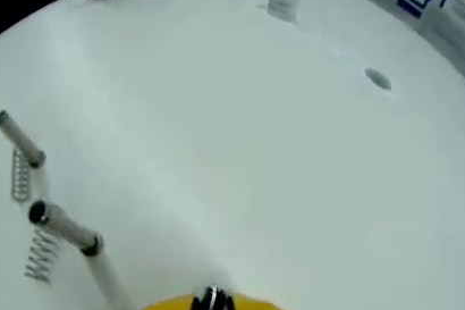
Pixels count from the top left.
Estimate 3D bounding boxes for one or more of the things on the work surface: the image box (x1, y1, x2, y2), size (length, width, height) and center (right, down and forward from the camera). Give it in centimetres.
1. metal cylinder: [28, 201, 103, 257], [1.3, 1.1, 5.8], [-8.1, 3.8, 9.5] cm

